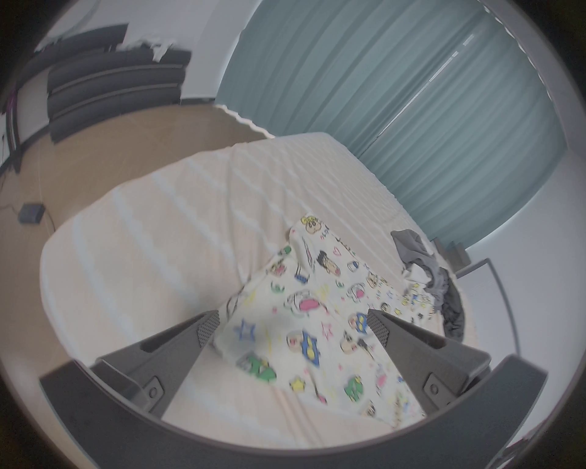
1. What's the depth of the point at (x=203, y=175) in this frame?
about 26.0 cm
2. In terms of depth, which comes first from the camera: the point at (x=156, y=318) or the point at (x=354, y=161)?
the point at (x=156, y=318)
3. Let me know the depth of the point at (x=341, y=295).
about 27.5 cm
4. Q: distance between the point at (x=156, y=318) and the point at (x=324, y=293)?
about 23.9 cm
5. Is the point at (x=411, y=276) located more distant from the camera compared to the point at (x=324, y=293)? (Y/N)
Y
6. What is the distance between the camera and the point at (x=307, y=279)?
about 23.3 cm
